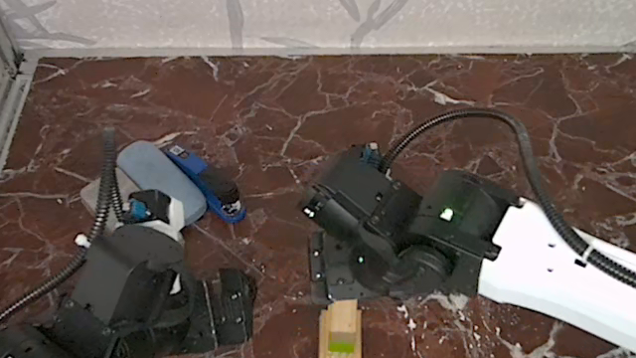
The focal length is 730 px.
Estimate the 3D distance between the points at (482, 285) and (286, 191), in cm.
57.3
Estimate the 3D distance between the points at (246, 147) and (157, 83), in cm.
20.6
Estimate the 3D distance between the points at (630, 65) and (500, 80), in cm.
23.0
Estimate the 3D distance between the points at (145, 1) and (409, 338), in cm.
68.0
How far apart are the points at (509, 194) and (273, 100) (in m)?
0.693
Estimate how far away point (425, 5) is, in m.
1.224
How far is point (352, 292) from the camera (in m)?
0.673
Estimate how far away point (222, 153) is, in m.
1.115
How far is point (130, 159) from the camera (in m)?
1.070
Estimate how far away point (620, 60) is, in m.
1.245
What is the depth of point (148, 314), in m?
0.551
